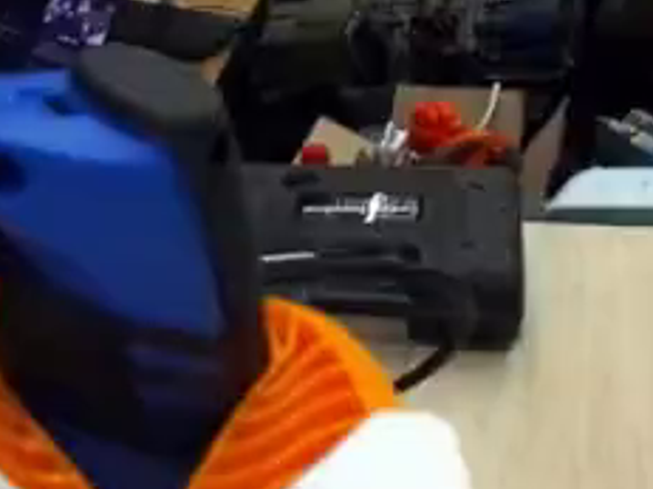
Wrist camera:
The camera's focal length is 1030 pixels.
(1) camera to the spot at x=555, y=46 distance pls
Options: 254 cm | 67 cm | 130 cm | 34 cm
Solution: 254 cm
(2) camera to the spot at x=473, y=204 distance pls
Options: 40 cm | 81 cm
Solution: 81 cm
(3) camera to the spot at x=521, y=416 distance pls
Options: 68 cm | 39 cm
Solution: 68 cm
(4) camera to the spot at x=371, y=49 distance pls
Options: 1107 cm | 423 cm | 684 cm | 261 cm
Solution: 261 cm
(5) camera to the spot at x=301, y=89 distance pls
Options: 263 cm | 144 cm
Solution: 263 cm
